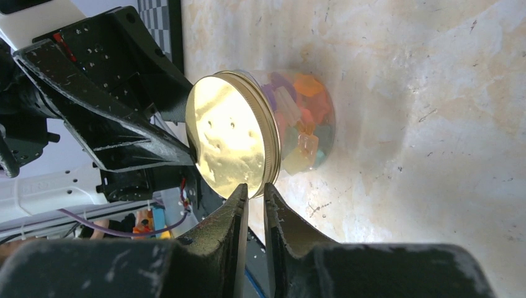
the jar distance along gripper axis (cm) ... 3
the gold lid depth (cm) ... 16
